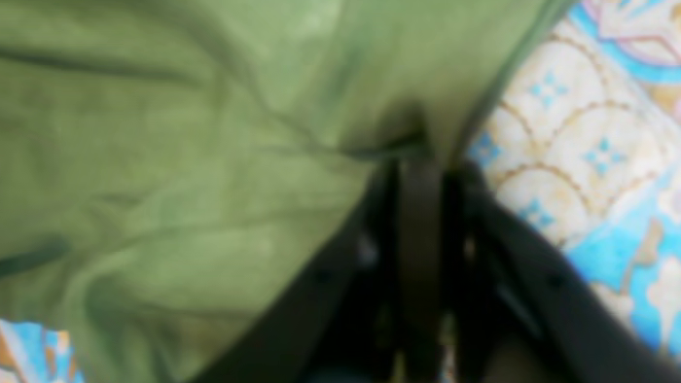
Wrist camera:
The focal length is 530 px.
> How far is the t-shirt at x=104, y=102 from where the picture was taken? Answer in m. A rough figure will do. Just the number.
0.21
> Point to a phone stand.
not in frame
> Guess how far the spot at x=364, y=52 is from the lens. Answer in m. A rough figure will do. Just the number.
0.16
